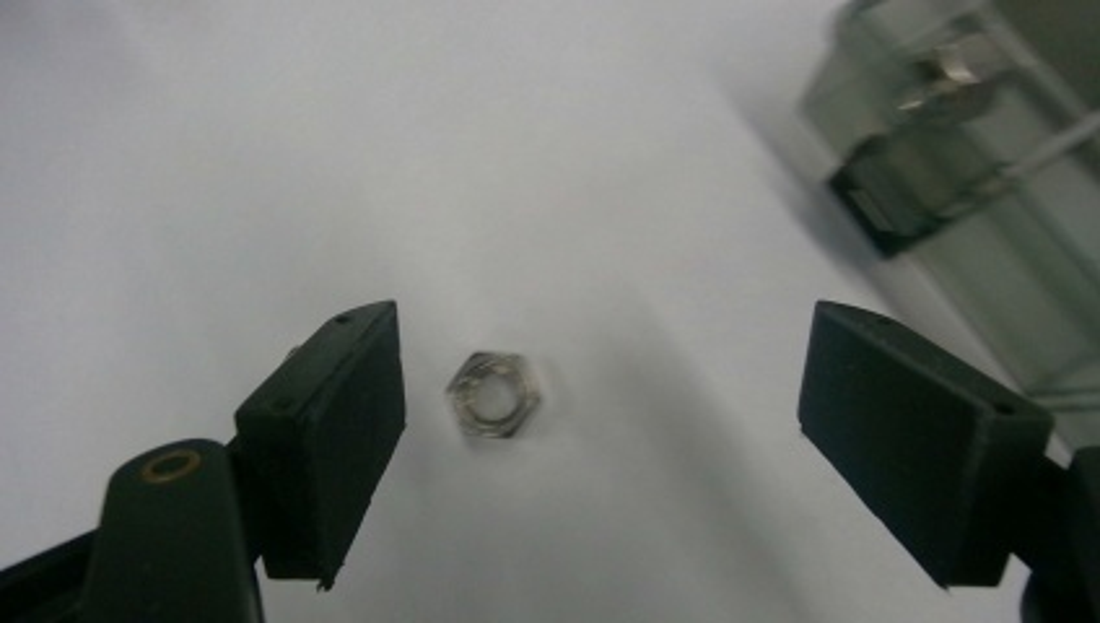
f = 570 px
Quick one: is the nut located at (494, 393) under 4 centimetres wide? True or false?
True
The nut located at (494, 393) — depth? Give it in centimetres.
14.9 centimetres
